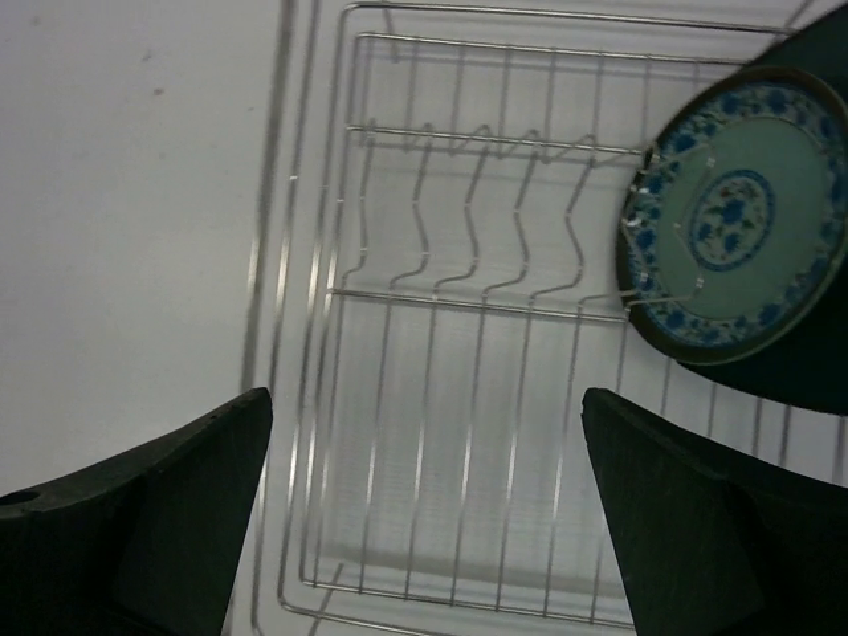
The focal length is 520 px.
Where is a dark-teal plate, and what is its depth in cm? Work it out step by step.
Location: (736, 219)
Endpoints: (732, 77), (732, 362)
Apparent size = 362 − 77 = 285 px
True size ≈ 14.8 cm
Distance from the camera = focal length × true size / apparent size = 520 × 14.8 / 285 = 27.0 cm
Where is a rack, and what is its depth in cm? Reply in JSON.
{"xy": [439, 398], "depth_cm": 35.4}
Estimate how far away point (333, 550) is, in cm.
35.7
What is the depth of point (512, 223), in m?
0.35
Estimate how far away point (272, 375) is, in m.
0.36
